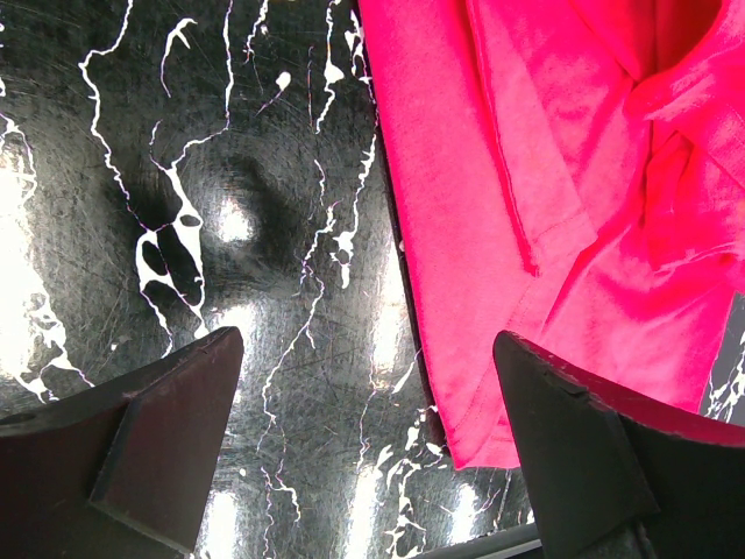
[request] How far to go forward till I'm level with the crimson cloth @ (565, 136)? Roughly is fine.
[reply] About 0.14 m.
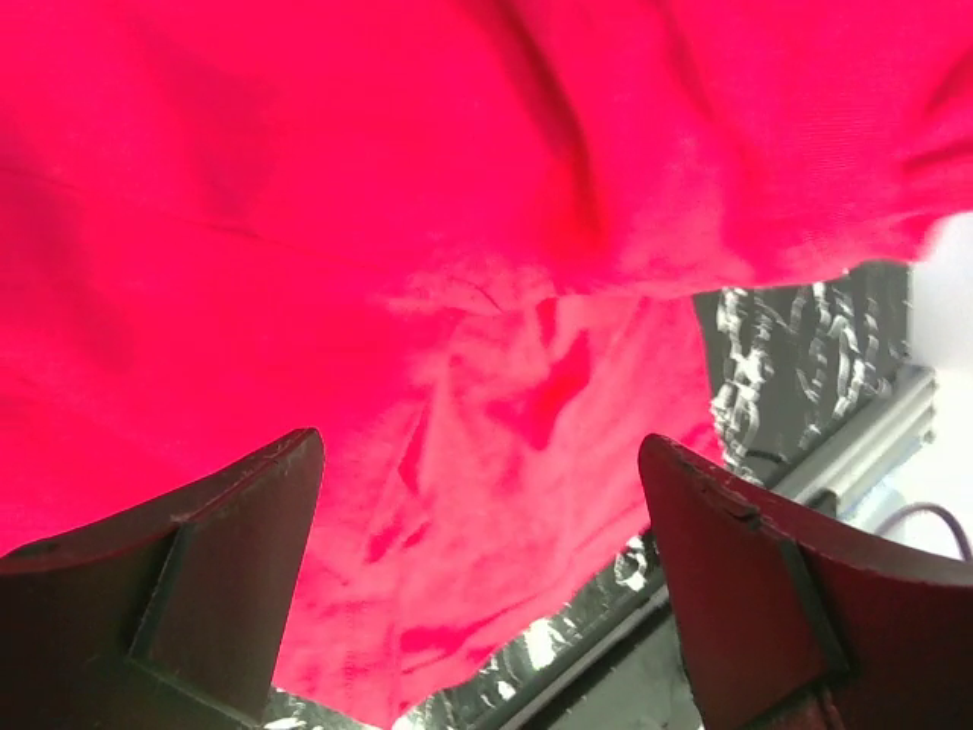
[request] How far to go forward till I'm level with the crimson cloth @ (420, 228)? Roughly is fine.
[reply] About 0.10 m.
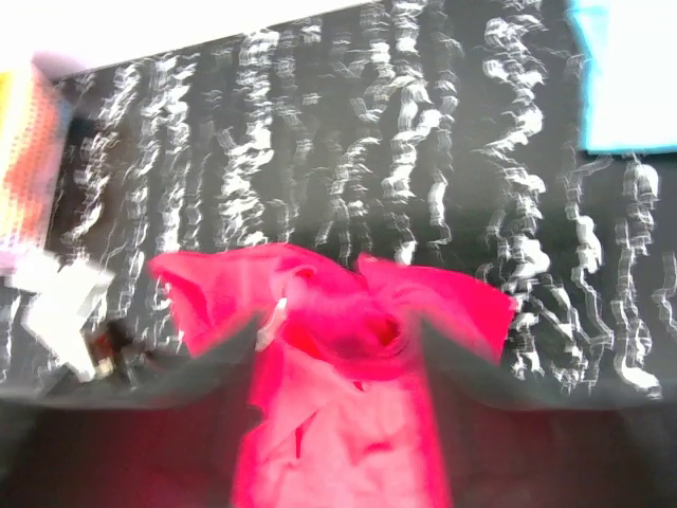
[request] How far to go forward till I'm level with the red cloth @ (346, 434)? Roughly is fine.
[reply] About 0.05 m.
